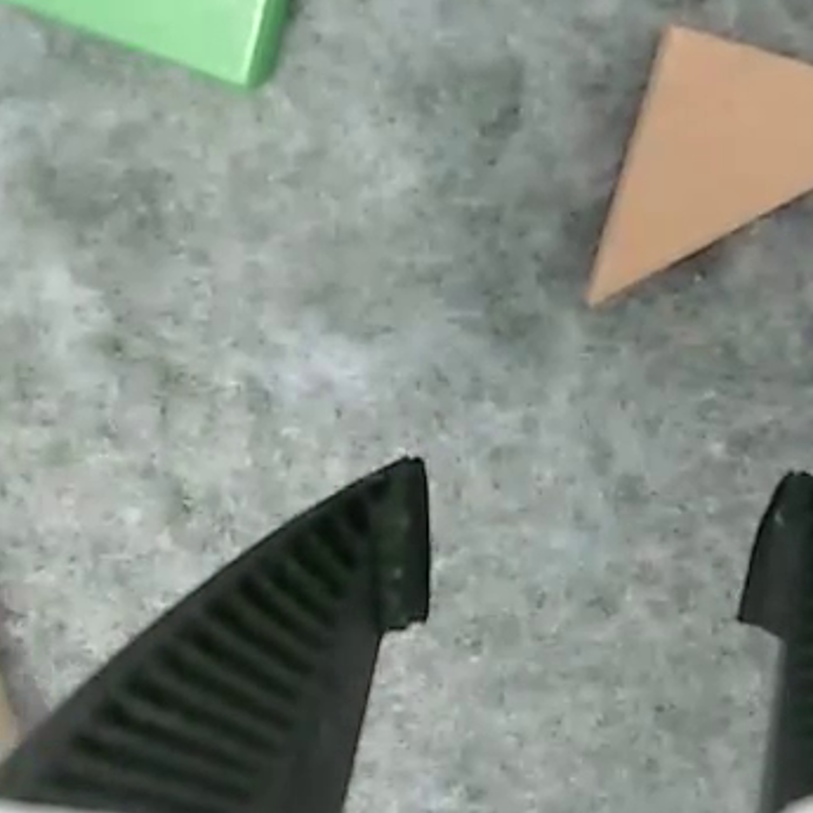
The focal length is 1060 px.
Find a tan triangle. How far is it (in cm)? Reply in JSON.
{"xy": [745, 149], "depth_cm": 12.6}
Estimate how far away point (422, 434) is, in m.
0.146
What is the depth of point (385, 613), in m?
0.114
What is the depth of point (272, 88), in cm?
13.8
